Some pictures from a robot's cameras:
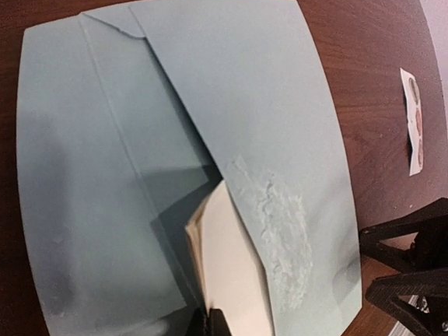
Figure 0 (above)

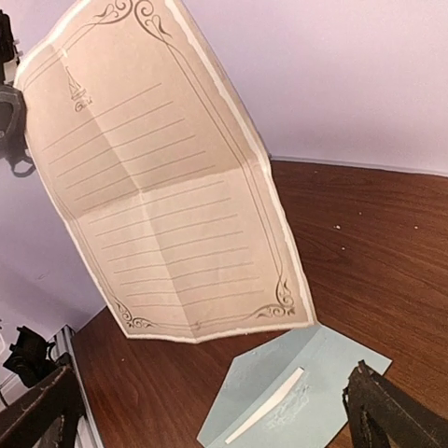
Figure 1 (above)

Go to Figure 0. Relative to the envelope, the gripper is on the right.
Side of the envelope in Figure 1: right.
